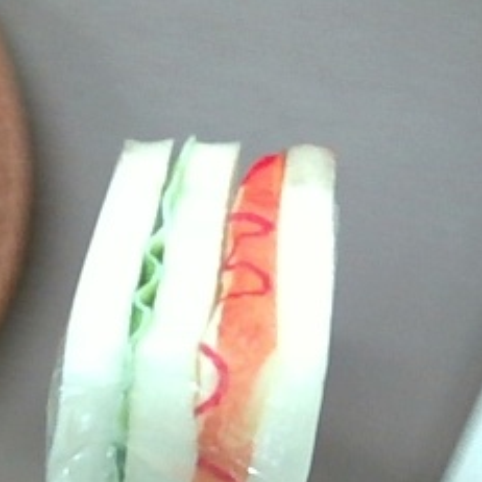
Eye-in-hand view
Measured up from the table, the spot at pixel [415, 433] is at 0.0 centimetres.
